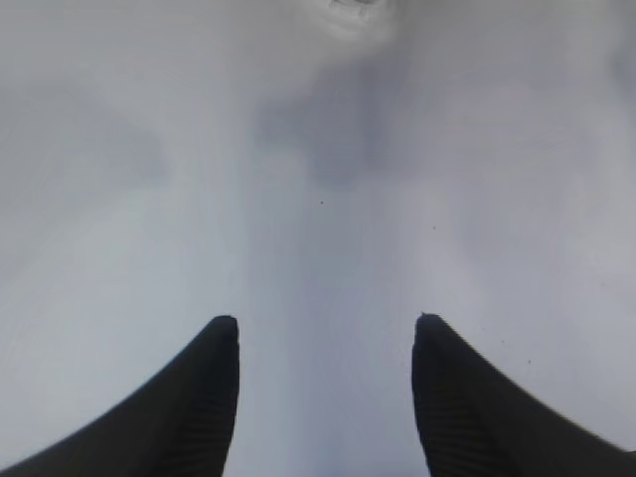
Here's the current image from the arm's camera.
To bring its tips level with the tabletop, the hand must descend 14.6 centimetres.
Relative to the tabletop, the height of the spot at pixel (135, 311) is 0.0 centimetres.
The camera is 26.1 centimetres above the tabletop.
